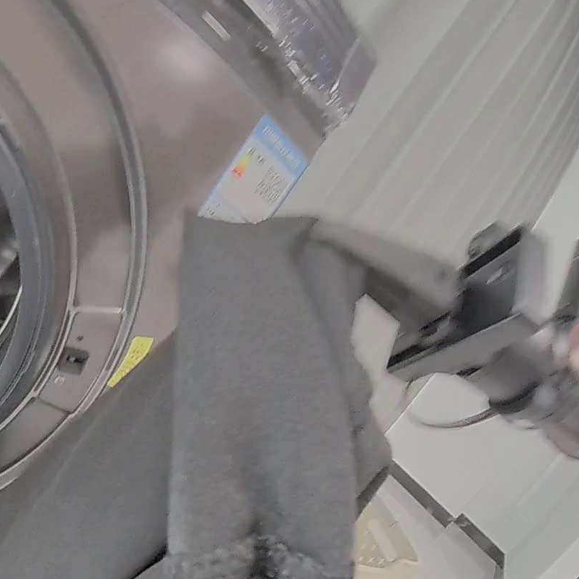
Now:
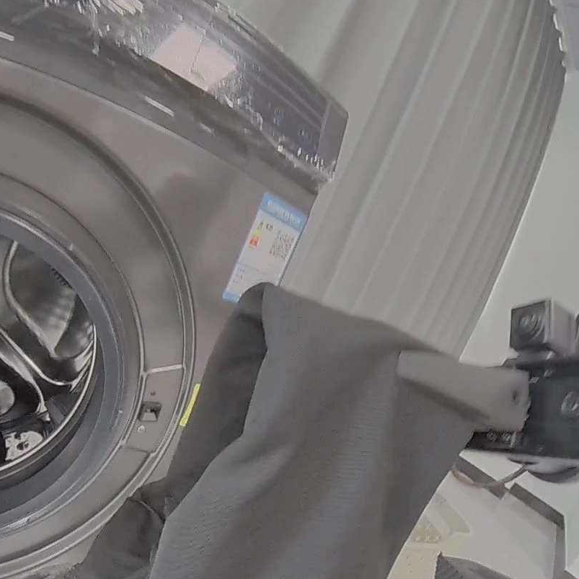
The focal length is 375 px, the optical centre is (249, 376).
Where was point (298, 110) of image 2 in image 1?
[323, 34]
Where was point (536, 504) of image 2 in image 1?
[478, 537]
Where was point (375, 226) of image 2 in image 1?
[373, 225]
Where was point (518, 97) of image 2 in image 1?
[540, 133]
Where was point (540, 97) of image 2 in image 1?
[560, 139]
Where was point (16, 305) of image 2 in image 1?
out of view
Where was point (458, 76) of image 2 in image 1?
[487, 94]
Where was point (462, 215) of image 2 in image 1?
[461, 236]
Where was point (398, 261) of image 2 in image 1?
hidden
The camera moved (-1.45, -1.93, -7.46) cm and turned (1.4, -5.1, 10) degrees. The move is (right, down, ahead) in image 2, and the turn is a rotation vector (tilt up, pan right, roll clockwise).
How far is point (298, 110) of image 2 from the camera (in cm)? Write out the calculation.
In image 1: (323, 34)
Lens distortion: too large to triangulate
Depth ≈ 29.7 cm
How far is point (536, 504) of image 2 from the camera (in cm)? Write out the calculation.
In image 1: (478, 537)
Lens distortion: too large to triangulate
Depth ≈ 196.0 cm
